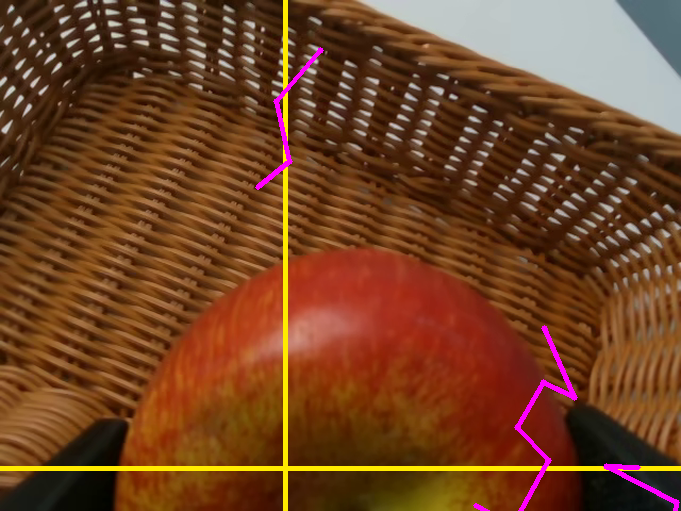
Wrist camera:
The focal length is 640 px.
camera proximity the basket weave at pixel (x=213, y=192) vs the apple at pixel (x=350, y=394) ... apple
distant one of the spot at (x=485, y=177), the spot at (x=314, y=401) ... spot at (x=485, y=177)
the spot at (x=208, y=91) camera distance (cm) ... 26.9
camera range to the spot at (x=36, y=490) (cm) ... 8.9
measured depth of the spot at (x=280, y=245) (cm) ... 25.2
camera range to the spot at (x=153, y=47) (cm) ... 26.2
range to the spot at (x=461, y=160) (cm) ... 24.5
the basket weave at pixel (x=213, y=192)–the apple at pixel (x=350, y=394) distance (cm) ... 18.0
